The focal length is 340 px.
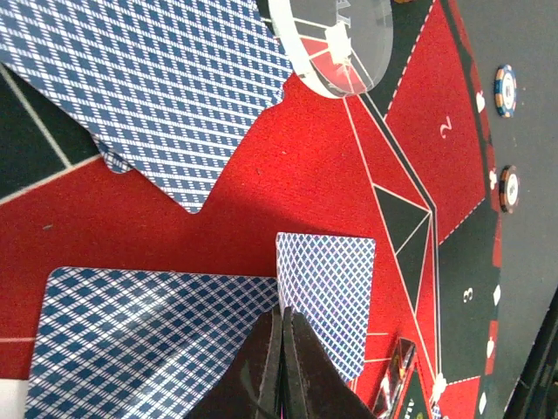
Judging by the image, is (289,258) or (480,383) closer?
(289,258)

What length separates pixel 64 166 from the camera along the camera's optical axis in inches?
3.03

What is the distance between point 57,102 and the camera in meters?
0.07

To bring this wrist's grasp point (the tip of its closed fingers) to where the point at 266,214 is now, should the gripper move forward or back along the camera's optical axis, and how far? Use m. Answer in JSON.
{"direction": "forward", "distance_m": 0.020}

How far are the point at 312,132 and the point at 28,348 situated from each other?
105 mm

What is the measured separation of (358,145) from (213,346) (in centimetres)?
9.8

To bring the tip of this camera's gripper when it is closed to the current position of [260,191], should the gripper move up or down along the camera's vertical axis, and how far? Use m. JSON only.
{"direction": "up", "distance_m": 0.040}

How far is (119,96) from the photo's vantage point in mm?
79

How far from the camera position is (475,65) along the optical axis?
22.4 centimetres

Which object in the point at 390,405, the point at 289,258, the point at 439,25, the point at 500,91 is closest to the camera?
the point at 289,258

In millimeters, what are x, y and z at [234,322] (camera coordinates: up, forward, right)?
(-35, 108, -15)

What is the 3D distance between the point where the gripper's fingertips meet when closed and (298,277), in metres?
0.03

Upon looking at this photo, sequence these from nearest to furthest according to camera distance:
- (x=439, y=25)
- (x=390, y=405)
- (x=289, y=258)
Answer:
(x=289, y=258), (x=390, y=405), (x=439, y=25)

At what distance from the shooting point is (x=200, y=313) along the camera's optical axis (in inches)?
3.94

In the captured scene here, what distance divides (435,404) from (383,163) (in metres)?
0.15

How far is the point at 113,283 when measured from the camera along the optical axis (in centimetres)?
8.4

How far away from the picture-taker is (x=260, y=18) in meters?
0.10

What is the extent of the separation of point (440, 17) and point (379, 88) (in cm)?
7.7

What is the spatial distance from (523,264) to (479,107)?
18.2 centimetres

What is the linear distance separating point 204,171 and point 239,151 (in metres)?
0.02

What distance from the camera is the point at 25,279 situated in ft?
0.24

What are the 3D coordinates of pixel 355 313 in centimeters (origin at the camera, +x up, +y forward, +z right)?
(-4.4, 14.8, 3.2)

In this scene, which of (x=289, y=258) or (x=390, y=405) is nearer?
(x=289, y=258)

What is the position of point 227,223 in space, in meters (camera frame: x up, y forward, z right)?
(-0.004, 0.106, -0.016)

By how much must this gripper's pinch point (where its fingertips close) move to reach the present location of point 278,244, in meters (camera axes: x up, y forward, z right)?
(0.022, 0.021, -0.001)

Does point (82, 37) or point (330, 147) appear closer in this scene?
point (82, 37)

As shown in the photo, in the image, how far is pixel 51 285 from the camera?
0.08 metres
